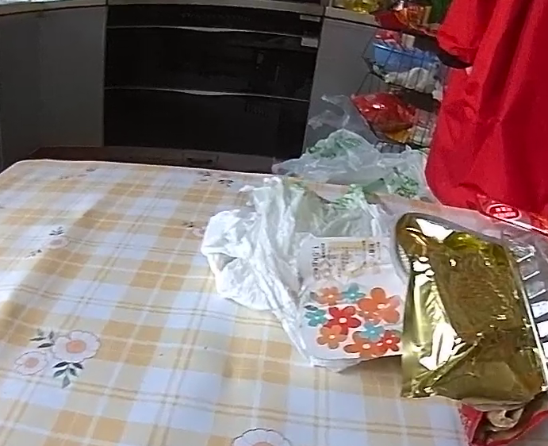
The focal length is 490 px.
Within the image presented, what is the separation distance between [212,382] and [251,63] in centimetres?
187.4

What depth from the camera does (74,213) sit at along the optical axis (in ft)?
1.878

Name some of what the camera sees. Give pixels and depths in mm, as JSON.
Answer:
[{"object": "flowered wrapper", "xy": [351, 317], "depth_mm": 349}, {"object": "red garment", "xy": [538, 35], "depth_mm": 617}, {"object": "white plastic bag", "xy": [256, 249], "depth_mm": 400}]

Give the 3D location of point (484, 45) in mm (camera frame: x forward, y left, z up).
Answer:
(671, -310, 290)

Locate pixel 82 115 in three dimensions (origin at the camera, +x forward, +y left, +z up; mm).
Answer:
(2103, 864, 531)

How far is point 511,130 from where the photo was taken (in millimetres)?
676

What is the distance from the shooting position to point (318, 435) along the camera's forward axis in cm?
30.0

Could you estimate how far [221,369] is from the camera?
0.349m

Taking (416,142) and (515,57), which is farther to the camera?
(416,142)

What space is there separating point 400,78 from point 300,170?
42.8 cm

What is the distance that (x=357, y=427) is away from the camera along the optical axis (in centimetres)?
31.0

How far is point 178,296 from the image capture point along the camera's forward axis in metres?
0.431

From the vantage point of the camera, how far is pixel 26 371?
12.67 inches

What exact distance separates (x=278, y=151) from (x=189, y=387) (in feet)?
6.283

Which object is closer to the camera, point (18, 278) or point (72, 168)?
point (18, 278)

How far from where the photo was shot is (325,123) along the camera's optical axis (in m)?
1.654

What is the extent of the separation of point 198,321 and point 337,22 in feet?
5.905

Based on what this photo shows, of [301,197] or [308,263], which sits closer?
[308,263]
